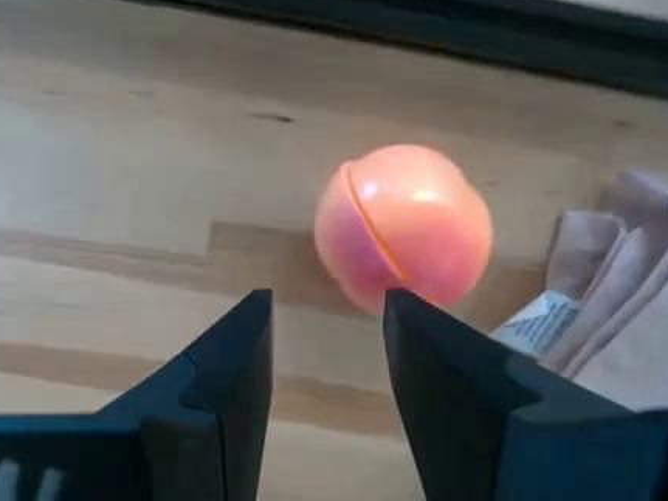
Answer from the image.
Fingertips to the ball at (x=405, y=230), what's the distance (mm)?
42
